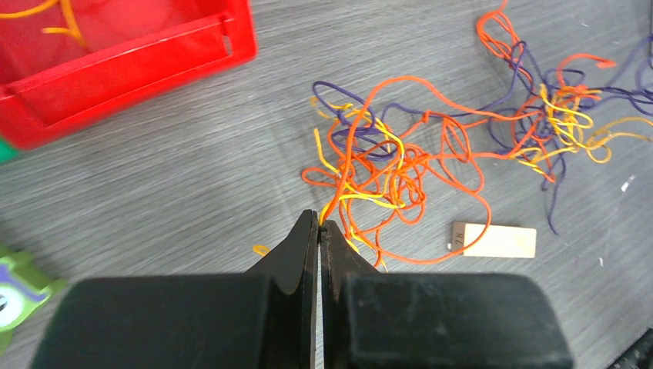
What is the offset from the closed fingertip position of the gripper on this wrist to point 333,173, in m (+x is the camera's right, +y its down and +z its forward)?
(0.008, -0.026, 0.078)

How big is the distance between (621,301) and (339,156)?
0.34 meters

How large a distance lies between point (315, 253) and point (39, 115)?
0.13 metres

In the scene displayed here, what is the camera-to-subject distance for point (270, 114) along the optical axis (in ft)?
0.70

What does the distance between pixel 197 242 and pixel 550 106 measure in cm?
30.8

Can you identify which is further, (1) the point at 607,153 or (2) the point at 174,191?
(1) the point at 607,153

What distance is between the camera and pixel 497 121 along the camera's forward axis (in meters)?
0.28

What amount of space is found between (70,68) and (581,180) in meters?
0.40

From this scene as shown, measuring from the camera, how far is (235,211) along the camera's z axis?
204 millimetres

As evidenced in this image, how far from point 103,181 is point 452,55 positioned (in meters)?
0.26

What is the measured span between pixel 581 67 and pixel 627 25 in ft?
0.30

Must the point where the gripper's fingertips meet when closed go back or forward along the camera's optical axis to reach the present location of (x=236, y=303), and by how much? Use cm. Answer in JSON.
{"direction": "back", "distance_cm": 11.7}

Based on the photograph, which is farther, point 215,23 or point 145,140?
point 145,140

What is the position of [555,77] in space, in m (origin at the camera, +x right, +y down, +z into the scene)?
(0.214, -0.101, 0.308)

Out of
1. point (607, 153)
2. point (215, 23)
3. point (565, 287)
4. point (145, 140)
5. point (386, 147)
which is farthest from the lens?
point (607, 153)

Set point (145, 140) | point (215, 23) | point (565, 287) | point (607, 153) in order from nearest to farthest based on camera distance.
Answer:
1. point (215, 23)
2. point (145, 140)
3. point (565, 287)
4. point (607, 153)

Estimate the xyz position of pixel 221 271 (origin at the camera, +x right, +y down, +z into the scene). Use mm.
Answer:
(-64, 52, 201)

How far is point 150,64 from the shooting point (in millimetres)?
154

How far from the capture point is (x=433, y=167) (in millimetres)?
257

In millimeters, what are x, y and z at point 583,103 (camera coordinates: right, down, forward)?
(248, -79, 319)

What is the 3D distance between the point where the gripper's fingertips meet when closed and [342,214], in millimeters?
72

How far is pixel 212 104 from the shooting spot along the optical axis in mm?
201

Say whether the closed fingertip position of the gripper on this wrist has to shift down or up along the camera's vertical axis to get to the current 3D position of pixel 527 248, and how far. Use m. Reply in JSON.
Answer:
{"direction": "down", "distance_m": 0.034}

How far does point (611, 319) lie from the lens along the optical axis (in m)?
0.33

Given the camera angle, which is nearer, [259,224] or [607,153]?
[259,224]

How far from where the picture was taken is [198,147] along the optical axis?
0.20m

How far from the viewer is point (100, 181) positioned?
0.590 feet
